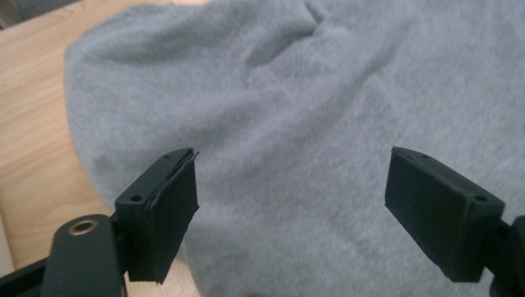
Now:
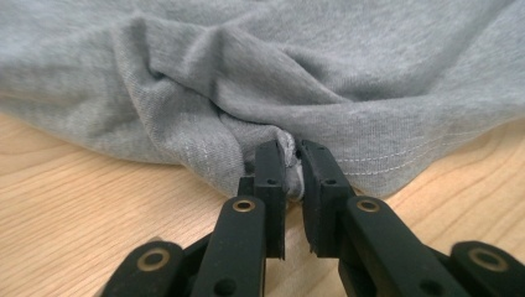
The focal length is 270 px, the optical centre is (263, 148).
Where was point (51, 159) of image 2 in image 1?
hidden
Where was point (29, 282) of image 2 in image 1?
hidden
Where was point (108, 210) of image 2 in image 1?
hidden
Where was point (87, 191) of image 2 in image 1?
hidden
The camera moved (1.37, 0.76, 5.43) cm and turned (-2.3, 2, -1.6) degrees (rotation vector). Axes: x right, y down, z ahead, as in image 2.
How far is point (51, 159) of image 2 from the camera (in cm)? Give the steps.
Same point in image 1: hidden, so can't triangulate
Estimated depth ≈ 12.6 cm
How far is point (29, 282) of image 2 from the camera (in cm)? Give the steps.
Same point in image 1: hidden, so can't triangulate
Estimated depth ≈ 10.2 cm
